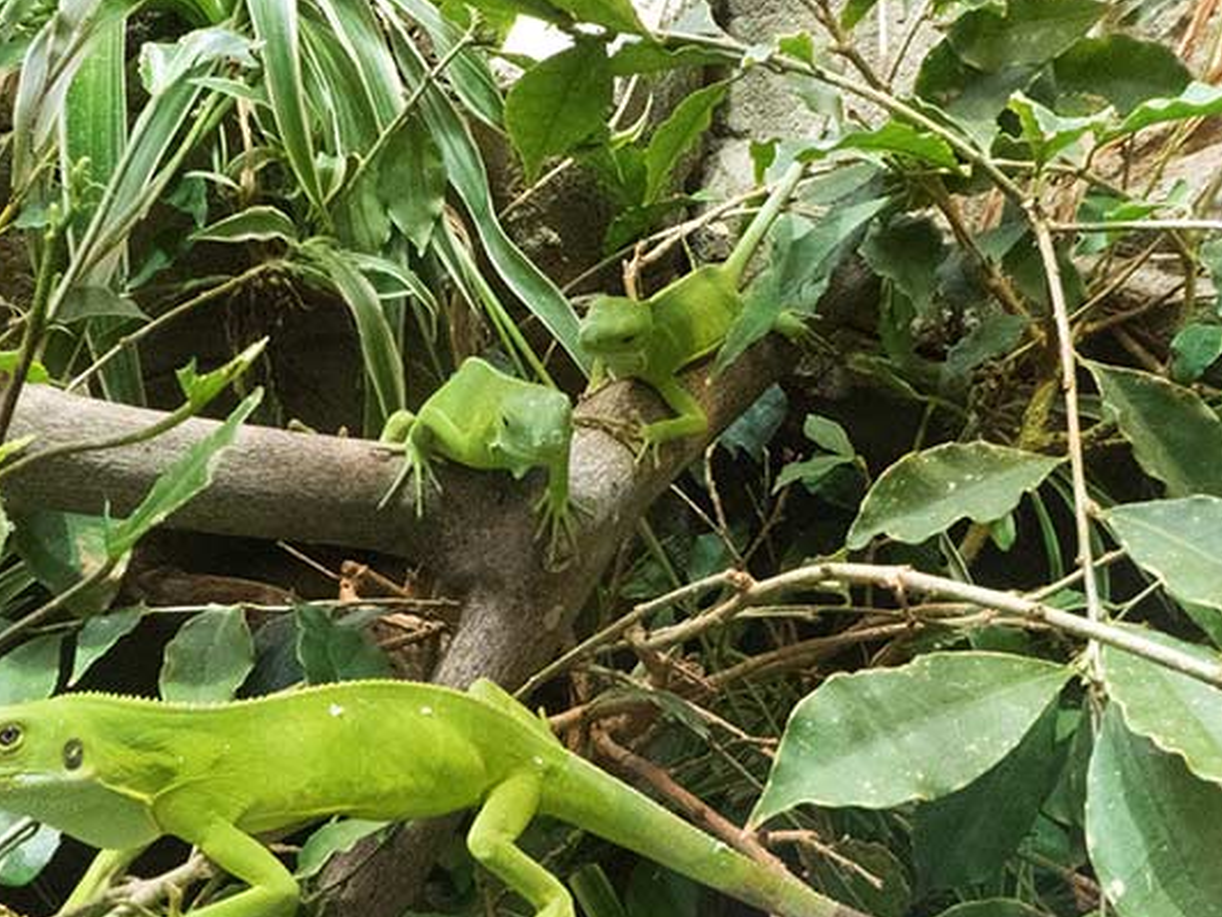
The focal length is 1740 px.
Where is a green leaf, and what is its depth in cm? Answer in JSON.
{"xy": [908, 729], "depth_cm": 44.8}
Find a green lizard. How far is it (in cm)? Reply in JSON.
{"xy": [370, 773], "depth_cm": 55.8}
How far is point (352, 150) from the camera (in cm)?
80.1
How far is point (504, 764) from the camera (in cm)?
58.4
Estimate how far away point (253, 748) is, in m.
0.560
